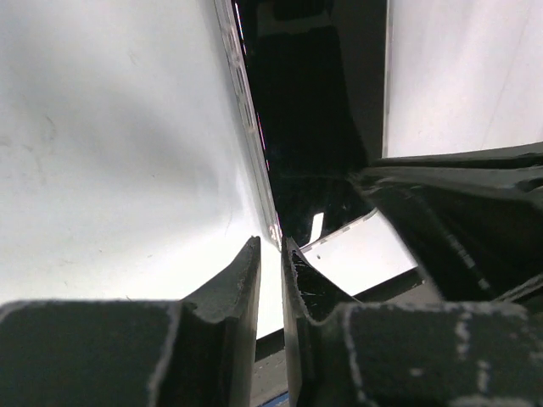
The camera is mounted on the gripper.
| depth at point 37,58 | 0.10 metres. |
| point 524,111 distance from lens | 0.25 metres. |
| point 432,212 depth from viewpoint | 0.14 metres. |
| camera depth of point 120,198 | 0.13 metres. |
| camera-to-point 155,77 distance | 0.12 metres. |
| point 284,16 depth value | 0.13 metres. |
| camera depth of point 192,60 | 0.12 metres. |
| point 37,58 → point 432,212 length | 0.15 metres. |
